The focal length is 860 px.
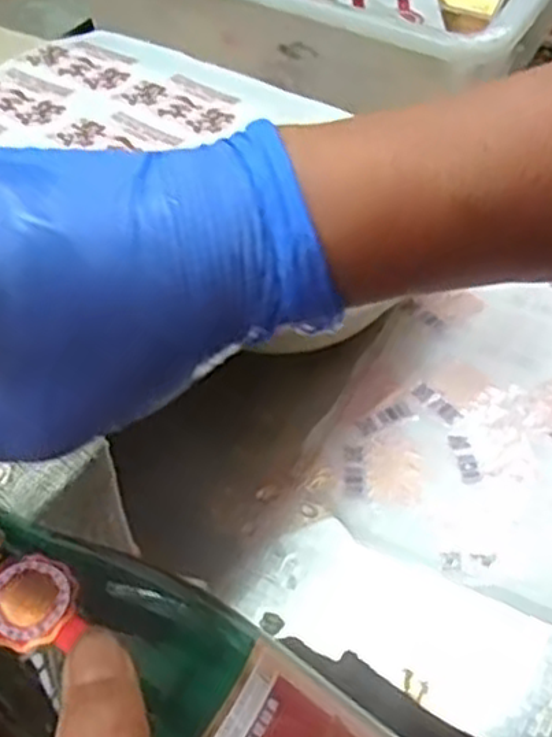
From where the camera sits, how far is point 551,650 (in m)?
0.406

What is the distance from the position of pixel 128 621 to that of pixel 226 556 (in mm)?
196

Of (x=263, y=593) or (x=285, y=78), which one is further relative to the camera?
(x=285, y=78)

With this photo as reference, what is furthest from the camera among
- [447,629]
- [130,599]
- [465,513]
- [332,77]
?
[332,77]

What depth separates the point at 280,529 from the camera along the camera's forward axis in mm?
465

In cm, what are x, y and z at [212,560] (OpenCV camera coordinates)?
(-3.2, 9.8, 45.1)

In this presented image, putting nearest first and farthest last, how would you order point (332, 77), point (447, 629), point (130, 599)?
point (130, 599), point (447, 629), point (332, 77)

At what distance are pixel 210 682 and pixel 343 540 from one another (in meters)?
0.206

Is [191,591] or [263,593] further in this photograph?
[263,593]

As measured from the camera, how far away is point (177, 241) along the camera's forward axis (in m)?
0.193

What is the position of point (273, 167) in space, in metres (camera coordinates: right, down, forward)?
(-0.001, -0.048, 0.205)

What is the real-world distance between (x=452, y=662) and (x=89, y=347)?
0.932ft

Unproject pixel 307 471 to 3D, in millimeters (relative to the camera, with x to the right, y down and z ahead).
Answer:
(18, 58, 488)

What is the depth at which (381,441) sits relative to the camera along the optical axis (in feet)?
1.625

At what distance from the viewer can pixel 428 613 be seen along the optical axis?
1.396ft

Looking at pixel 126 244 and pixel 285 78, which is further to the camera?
pixel 285 78

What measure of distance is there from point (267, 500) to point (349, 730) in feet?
0.739

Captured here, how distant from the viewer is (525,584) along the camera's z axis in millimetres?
430

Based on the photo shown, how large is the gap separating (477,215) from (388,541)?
0.276 m

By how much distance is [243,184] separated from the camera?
20.1 centimetres

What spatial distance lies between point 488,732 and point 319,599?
0.099 metres

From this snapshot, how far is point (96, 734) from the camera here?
212 mm

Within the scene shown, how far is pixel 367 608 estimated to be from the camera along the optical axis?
1.413 feet
